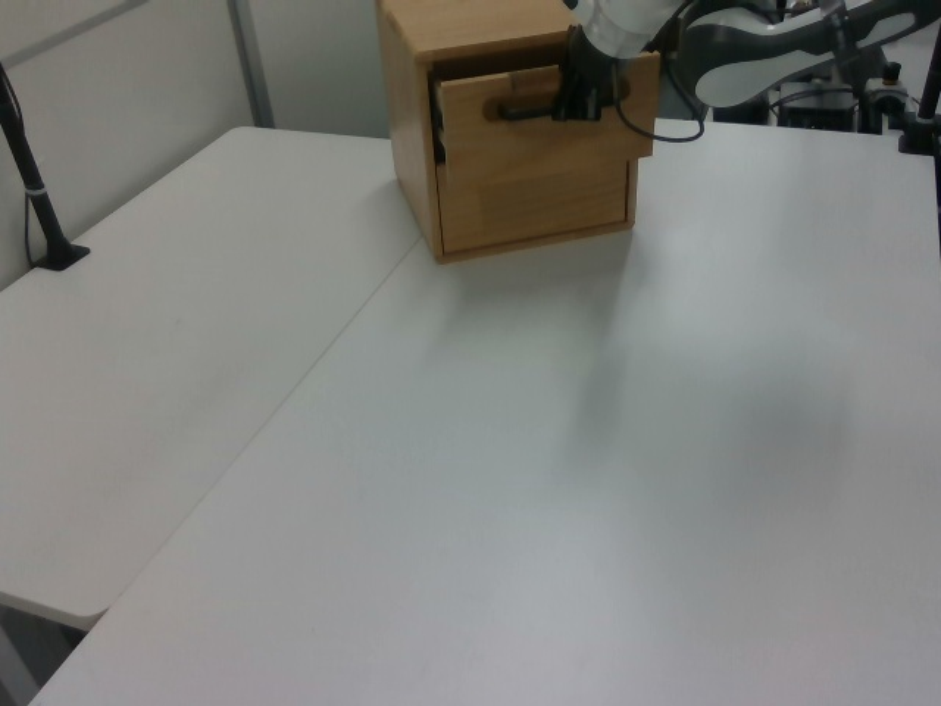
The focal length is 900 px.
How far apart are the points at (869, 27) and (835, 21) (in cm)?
3.2
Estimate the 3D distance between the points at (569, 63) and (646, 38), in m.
0.15
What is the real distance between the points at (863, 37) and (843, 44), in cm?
1.9
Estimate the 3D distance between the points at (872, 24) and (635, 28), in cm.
23.9
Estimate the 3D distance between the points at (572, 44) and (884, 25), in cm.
34.9
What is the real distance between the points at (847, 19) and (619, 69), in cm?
28.1
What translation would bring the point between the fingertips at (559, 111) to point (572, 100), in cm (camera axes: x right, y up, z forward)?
1.2, 0.0, -4.9
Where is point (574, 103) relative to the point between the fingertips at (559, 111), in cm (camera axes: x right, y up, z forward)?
1.4, -0.5, -5.2
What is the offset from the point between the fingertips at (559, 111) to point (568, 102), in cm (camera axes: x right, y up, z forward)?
0.5, -0.5, -6.0
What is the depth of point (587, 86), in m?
1.08
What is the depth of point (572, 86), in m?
1.11
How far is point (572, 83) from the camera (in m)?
1.10
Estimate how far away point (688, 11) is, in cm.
93.5
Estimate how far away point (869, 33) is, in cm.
85.1
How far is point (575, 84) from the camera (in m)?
1.11
